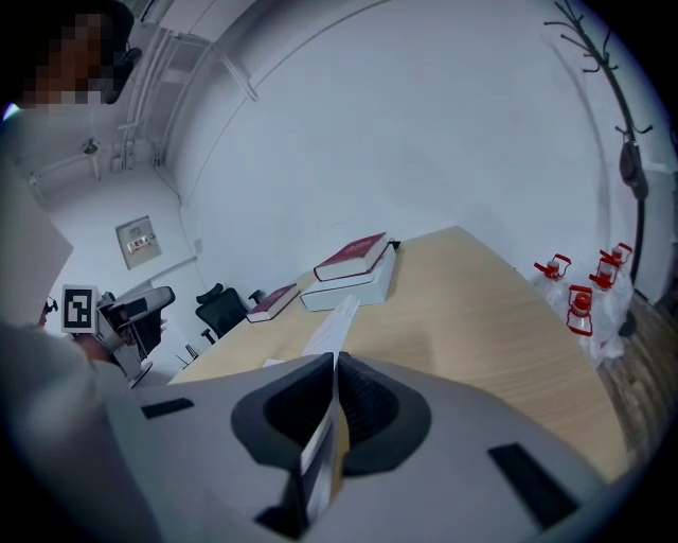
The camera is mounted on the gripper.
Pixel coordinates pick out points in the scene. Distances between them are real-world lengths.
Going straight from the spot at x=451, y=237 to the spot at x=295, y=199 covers 85 cm.
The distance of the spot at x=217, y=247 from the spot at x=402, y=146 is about 184 cm.
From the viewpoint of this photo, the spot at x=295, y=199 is 90 cm away.
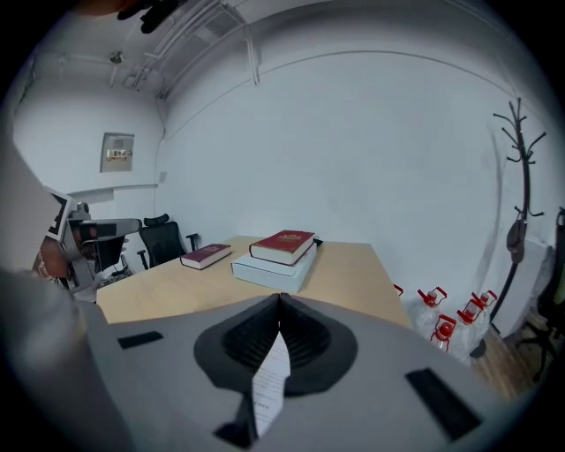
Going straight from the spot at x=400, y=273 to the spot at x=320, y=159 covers 86 cm.
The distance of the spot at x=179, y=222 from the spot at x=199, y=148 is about 96 cm.
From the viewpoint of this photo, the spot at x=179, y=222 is 149 cm away.
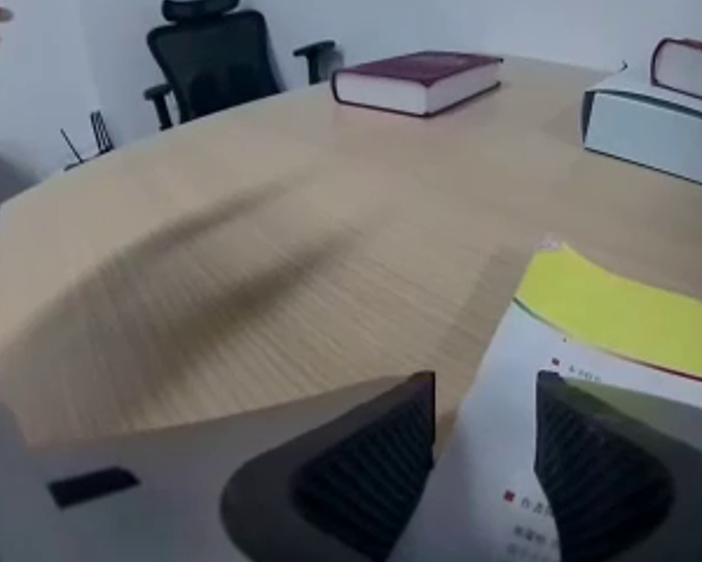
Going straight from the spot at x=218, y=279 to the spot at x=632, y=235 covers 25 cm.
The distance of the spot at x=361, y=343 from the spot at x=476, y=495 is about 8 cm.
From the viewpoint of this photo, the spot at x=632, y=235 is 17 cm away.
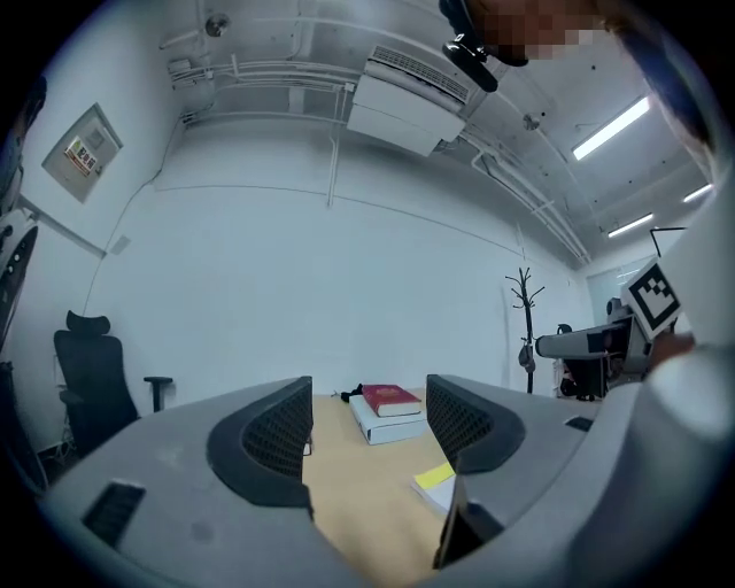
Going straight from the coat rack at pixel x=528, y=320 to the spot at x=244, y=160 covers 290 cm.
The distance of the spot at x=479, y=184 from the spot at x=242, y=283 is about 297 cm.
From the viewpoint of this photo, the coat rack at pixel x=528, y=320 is 131 cm away.
